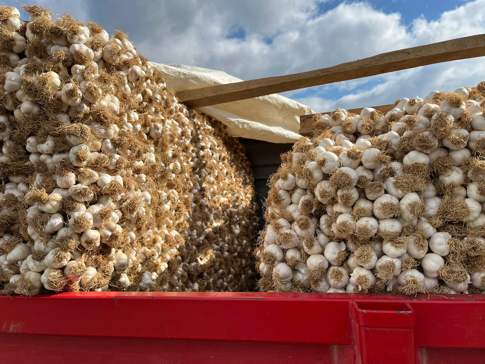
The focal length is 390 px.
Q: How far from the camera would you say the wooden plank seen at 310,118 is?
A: 2.21 m
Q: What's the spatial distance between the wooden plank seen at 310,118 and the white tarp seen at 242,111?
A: 0.67 m
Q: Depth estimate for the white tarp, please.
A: 2.74 m
